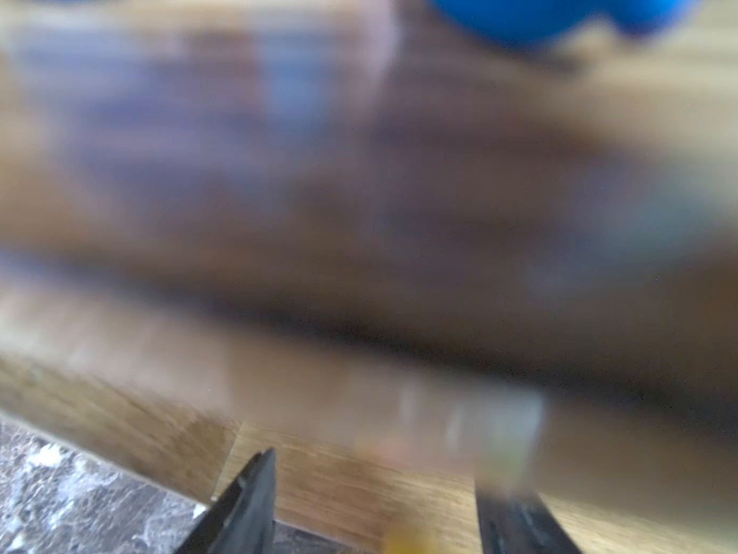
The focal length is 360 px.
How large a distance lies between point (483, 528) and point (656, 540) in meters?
0.084

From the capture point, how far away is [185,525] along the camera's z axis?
0.157 m

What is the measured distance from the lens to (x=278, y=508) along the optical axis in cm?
14.1

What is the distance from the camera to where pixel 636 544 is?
0.418 feet

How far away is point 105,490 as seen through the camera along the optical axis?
0.166m

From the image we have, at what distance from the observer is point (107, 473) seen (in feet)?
0.561

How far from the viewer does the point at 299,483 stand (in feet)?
0.474

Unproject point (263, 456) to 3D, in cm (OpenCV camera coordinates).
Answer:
(-2.5, 4.0, 8.9)

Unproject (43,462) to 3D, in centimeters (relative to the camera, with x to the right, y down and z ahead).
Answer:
(-15.2, 8.1, 17.5)

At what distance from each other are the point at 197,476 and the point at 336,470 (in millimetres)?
50

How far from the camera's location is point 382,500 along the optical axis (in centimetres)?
13.9

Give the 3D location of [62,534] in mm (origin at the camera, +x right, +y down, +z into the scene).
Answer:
(-129, 101, 158)

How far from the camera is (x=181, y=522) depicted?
0.158m

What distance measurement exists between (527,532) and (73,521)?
0.621 feet

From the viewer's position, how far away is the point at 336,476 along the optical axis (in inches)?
5.68

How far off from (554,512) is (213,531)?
123 mm
